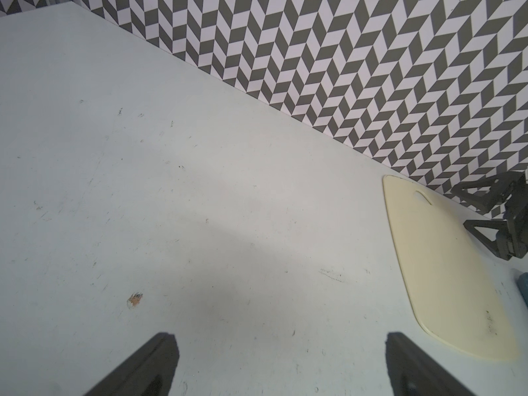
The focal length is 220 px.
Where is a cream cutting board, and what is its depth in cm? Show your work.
Location: (440, 267)
Endpoints: (409, 182), (476, 356)
Apparent size = √((476 − 409)² + (356 − 182)²) = 186 px
Physical size ≈ 32.3 cm
Depth = focal length × physical size / apparent size = 220 × 32.3 / 186 = 38.2 cm
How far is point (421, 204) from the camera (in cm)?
47.7
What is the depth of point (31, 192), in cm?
20.3
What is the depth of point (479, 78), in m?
0.370
